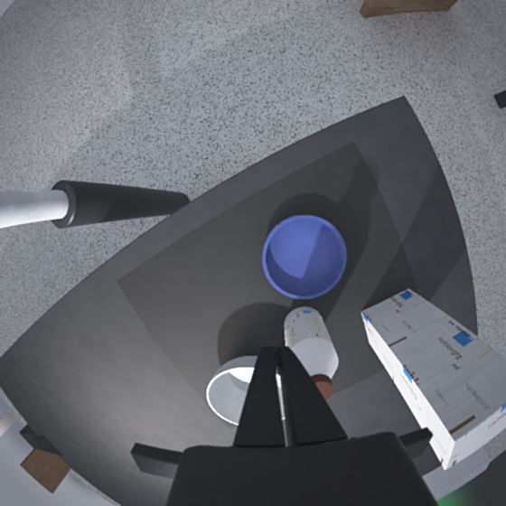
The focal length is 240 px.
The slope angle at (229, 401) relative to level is 65°.
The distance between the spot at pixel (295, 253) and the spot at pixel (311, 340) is 5 in.
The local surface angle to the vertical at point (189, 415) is 90°.
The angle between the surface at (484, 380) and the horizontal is 90°.
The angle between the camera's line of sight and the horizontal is 78°.
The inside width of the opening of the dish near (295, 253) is 4 in.
